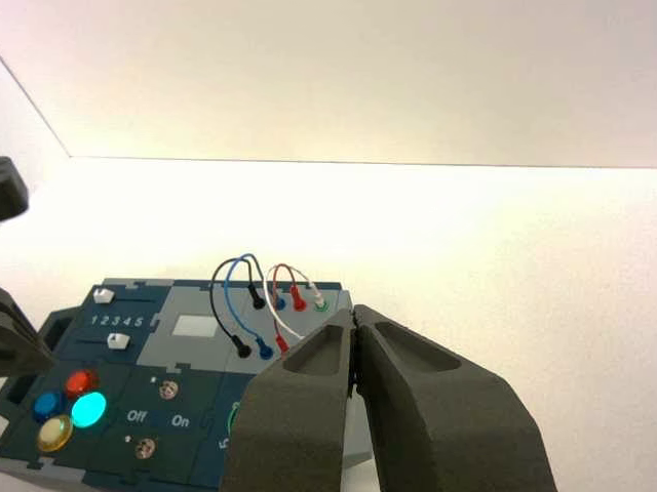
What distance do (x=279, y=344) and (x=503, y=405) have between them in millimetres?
358

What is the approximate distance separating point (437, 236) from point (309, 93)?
0.922 ft

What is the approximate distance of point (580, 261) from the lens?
20.41 inches

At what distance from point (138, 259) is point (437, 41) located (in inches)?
20.12

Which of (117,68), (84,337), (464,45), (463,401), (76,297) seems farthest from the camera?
(117,68)

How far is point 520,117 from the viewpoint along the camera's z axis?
0.59 metres

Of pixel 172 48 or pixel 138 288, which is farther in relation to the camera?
pixel 172 48

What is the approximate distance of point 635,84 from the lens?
53.1 cm

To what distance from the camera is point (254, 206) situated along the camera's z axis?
2.237 feet

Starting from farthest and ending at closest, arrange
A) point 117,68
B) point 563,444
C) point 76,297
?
point 117,68 → point 76,297 → point 563,444

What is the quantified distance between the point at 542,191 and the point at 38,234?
799 millimetres

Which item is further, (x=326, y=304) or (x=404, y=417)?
(x=326, y=304)

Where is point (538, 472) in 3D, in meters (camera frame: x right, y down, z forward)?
(0.034, 0.037, 0.070)

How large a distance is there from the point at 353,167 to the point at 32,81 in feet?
1.92

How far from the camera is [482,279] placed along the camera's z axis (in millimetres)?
524

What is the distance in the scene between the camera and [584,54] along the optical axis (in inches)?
20.47

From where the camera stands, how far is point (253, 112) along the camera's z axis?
2.265 ft

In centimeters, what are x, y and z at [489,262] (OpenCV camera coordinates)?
(19.7, 2.1, 53.8)

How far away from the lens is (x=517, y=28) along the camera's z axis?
51.5 centimetres

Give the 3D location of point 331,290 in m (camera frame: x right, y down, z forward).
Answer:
(0.002, 0.047, 0.454)

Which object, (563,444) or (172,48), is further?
(172,48)

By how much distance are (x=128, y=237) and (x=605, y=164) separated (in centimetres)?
71.5

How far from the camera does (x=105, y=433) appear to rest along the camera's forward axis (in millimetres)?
389
